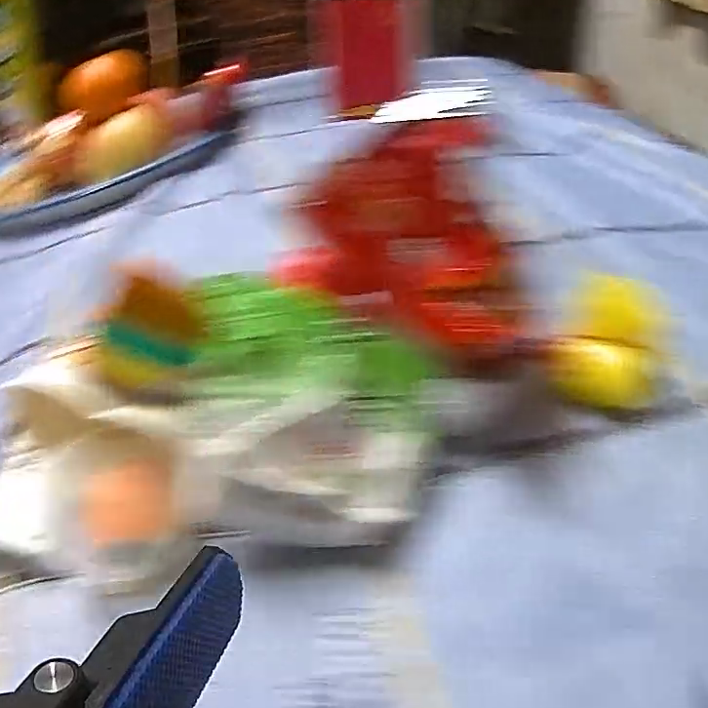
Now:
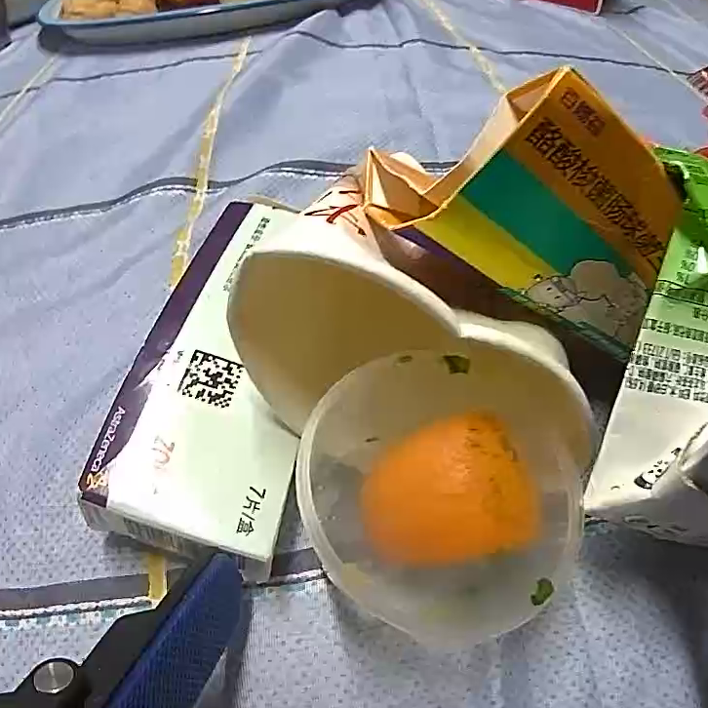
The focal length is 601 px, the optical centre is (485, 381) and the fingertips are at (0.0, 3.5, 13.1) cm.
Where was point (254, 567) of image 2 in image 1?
[47, 567]
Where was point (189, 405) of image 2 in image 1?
[17, 481]
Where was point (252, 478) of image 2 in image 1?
[43, 517]
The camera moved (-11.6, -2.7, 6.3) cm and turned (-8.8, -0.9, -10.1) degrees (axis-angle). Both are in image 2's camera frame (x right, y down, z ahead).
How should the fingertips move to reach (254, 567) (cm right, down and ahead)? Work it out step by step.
Same point in image 1: (47, 567)
Lens distortion: too large to triangulate
Depth by eye ≈ 11.2 cm
Right of the camera ≈ -4.7 cm
Down from the camera ≈ 3.8 cm
Offset = (right, down, depth) - fingertips = (-4.7, 3.8, 11.2) - (0.0, 3.5, 13.1) = (-4.7, 0.3, -1.9) cm
Between the fingers? maybe
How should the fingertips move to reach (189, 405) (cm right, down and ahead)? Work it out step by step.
Same point in image 1: (17, 481)
Lens distortion: too large to triangulate
Depth by eye ≈ 12.0 cm
Right of the camera ≈ -6.5 cm
Down from the camera ≈ 0.5 cm
Offset = (right, down, depth) - fingertips = (-6.5, 0.5, 12.0) - (0.0, 3.5, 13.1) = (-6.5, -3.0, -1.1) cm
Between the fingers? no
